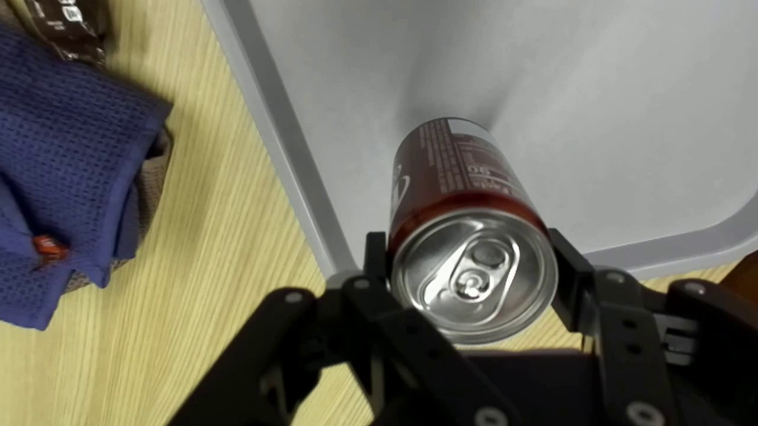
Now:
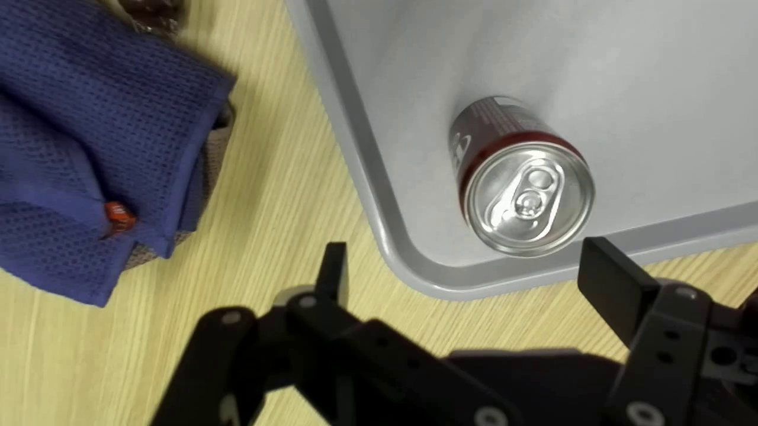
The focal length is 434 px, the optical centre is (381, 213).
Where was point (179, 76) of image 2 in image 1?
[107, 108]
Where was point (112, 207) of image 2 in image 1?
[41, 240]
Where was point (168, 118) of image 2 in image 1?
[95, 152]
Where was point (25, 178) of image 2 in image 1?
out of view
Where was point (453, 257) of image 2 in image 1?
hidden
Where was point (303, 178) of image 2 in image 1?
[246, 202]
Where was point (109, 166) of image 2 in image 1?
[37, 199]
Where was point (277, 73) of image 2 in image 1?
[214, 100]
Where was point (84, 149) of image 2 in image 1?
[10, 182]
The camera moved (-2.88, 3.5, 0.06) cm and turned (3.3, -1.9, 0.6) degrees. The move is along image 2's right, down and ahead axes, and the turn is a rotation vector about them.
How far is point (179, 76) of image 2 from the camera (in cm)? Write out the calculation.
In image 1: (107, 108)
Lens distortion: small
Corrected for the turn = (107, 108) rotated by (-3.3, 1.9, -0.6) degrees = (129, 139)
Parallax in y = 139 - 76 = 63 px
Pixels from centre = 139 - 213 = -74 px
Depth = (focal length × move down - pixels from centre × move ahead) / parallax = (434 × 3.5 - (-74) × 0.06) / 63 = (1519 - (-4.44)) / 63 = 1523.44 / 63 = 24.2 cm
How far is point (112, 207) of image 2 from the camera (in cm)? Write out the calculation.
In image 1: (41, 240)
Lens distortion: small
Corrected for the turn = (41, 240) rotated by (-3.3, 1.9, -0.6) degrees = (62, 268)
Parallax in y = 268 - 207 = 61 px
Pixels from centre = 268 - 213 = 55 px
Depth = (focal length × move down - pixels from centre × move ahead) / parallax = (434 × 3.5 - 55 × 0.06) / 61 = (1519 - 3.3) / 61 = 1515.7 / 61 = 24.8 cm
